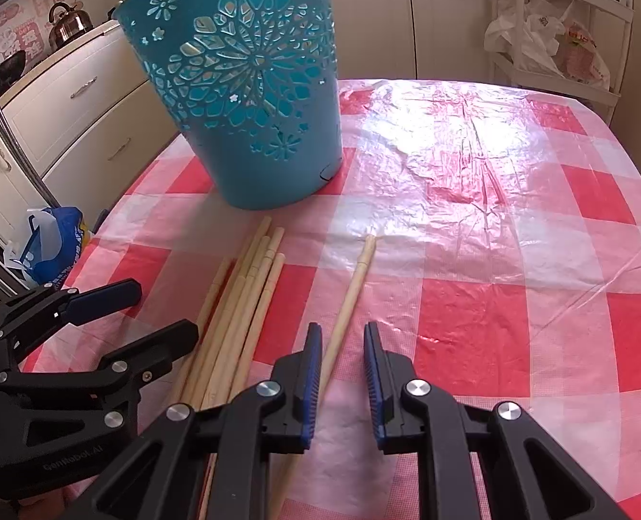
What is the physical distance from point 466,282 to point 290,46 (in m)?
0.144

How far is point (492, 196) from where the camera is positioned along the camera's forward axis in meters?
0.159

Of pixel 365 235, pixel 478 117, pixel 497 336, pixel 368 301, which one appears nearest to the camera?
pixel 497 336

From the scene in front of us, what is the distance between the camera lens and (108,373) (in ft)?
0.283

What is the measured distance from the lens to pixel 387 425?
0.226 ft

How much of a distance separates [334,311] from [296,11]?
0.147 metres

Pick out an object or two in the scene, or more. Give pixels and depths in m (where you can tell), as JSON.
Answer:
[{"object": "tall teal cut-out basket", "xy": [245, 84], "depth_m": 0.120}, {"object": "single chopstick", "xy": [354, 287], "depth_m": 0.146}, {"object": "kettle", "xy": [68, 19]}, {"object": "red-checked table", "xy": [533, 324], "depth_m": 0.109}]

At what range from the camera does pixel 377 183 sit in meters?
0.187

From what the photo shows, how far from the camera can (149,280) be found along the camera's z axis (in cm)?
17.8

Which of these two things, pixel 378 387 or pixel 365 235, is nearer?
pixel 378 387

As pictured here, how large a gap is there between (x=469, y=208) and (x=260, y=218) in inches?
5.18

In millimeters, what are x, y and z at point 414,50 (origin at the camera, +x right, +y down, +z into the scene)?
(297, -699, 761)

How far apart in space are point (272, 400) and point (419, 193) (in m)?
0.148

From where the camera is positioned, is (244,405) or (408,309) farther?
(408,309)

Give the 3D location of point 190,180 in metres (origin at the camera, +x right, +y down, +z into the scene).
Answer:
(-0.116, -0.070, 0.238)

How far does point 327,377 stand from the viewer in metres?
0.121

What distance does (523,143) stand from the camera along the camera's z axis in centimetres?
18.2

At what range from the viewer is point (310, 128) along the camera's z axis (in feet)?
0.514
